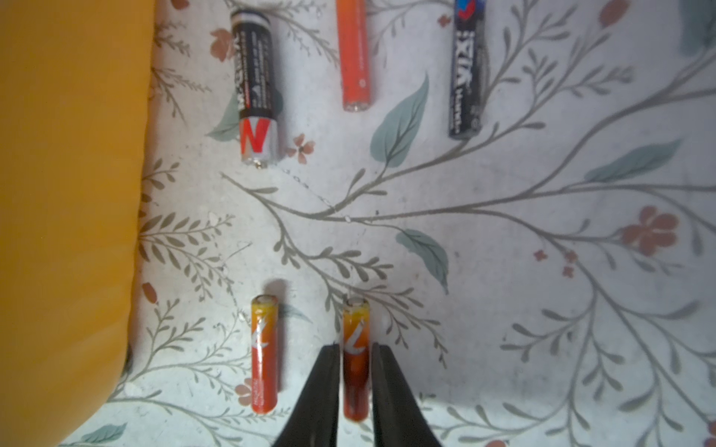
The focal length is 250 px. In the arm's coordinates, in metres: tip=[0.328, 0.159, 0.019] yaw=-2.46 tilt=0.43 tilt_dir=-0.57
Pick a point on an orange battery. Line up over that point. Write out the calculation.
Orange battery: pixel (355, 325)
Going straight down, the gripper lands at: (356, 361)
Error right in the image ≈ 0.000 m
Error up in the image ≈ 0.016 m
Image right, in the arm's axes = (cos(yaw), sin(yaw)) = (cos(-2.46), sin(-2.46)) = (-0.777, -0.630)
Image up, in the arm's axes = (-sin(yaw), cos(yaw)) = (0.630, -0.777)
Move = error right × image right + error up × image up = 0.000 × (-0.777, -0.630) + 0.016 × (0.630, -0.777) = (0.010, -0.012) m
Goal = tip + move = (0.328, 0.159) + (0.010, -0.012) = (0.338, 0.147) m
Distance to move = √(0.010² + (-0.012)²) = 0.016 m
Already lined up (within 0.02 m)? 0.016 < 0.02, so yes
